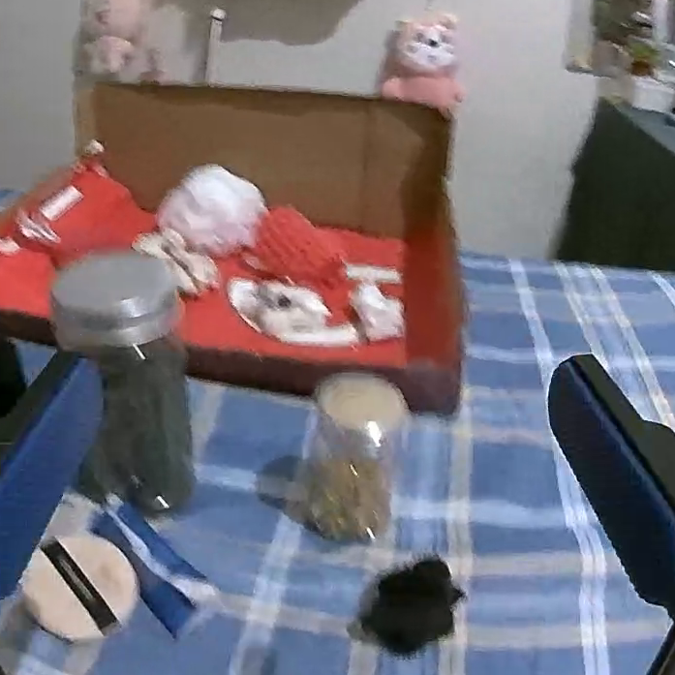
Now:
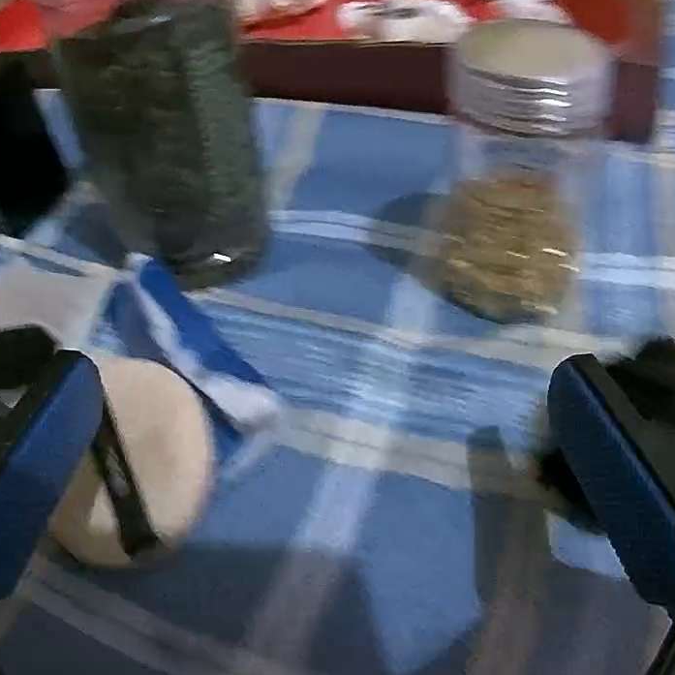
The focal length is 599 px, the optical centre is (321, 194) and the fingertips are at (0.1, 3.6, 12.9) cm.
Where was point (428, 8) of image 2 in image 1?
[299, 299]
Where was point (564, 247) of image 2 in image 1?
[381, 496]
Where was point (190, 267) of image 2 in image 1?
[145, 505]
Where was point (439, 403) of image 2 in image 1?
[306, 590]
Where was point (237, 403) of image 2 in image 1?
[192, 591]
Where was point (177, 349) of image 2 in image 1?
[151, 561]
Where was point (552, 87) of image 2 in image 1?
[372, 433]
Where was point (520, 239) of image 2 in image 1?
[354, 491]
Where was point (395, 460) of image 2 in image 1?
[282, 620]
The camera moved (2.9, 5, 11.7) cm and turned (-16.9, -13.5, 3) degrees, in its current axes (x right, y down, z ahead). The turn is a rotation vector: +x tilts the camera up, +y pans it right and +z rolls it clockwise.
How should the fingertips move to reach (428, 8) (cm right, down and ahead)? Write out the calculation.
Same point in image 1: (299, 299)
Lens distortion: too large to triangulate
Estimated depth ≈ 32.8 cm
Right of the camera ≈ 6.1 cm
Down from the camera ≈ -10.7 cm
From the fingertips = (right, down, depth) - fingertips = (6.1, -10.7, 32.8) - (0.1, 3.6, 12.9) = (6.0, -14.3, 19.9) cm
Would the fingertips close on that exact spot? no
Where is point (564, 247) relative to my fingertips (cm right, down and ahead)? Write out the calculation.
Same point in image 1: (381, 496)
Lens distortion: too large to triangulate
Estimated depth ≈ 15.7 cm
Right of the camera ≈ 6.8 cm
Down from the camera ≈ 1.5 cm
From the fingertips = (right, down, depth) - fingertips = (6.8, 1.5, 15.7) - (0.1, 3.6, 12.9) = (6.7, -2.1, 2.8) cm
Would the fingertips close on that exact spot? no
